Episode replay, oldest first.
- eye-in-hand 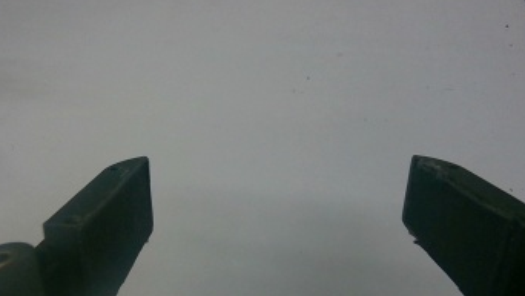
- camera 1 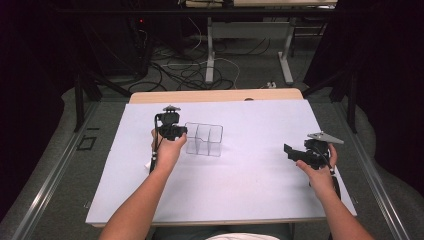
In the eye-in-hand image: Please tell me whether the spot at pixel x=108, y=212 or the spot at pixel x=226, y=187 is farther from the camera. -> the spot at pixel x=226, y=187
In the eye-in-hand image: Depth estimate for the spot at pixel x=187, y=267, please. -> 16.2 centimetres
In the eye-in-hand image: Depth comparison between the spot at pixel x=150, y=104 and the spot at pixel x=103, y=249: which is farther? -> the spot at pixel x=150, y=104
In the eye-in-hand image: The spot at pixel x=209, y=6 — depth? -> 33.6 centimetres
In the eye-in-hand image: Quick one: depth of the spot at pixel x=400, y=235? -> 16.5 centimetres
